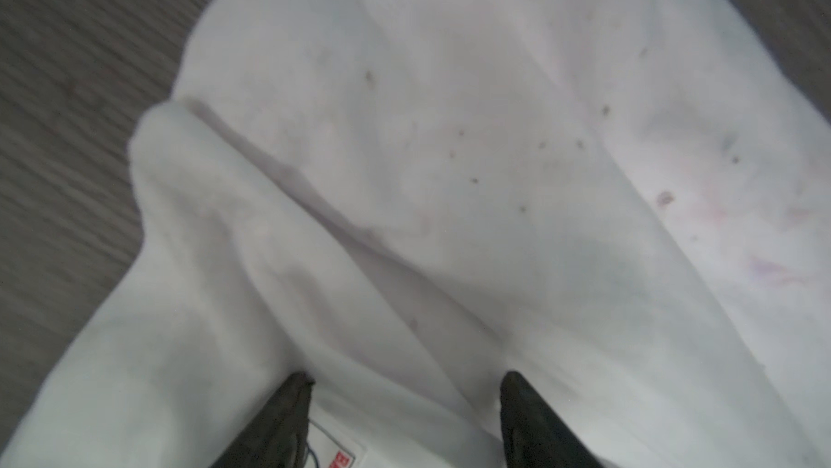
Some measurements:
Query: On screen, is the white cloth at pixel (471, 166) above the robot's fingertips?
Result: yes
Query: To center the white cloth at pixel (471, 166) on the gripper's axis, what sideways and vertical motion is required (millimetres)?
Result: 22mm to the right and 60mm up
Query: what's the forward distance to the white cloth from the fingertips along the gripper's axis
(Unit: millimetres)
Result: 25mm
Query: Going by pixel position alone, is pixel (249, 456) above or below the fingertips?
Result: below
